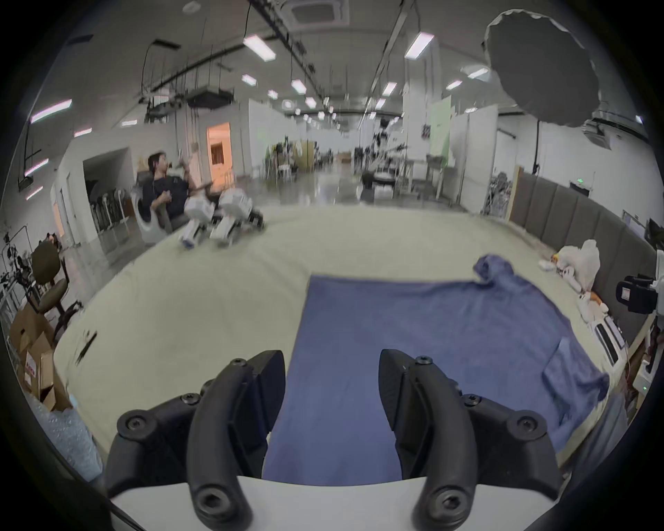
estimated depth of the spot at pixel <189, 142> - 459.4 centimetres.
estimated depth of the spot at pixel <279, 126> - 554.9 centimetres.
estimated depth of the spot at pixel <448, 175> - 329.7 centimetres.
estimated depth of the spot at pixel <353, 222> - 78.7 centimetres.
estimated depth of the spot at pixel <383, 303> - 38.5 centimetres.
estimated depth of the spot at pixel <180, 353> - 26.1 centimetres.
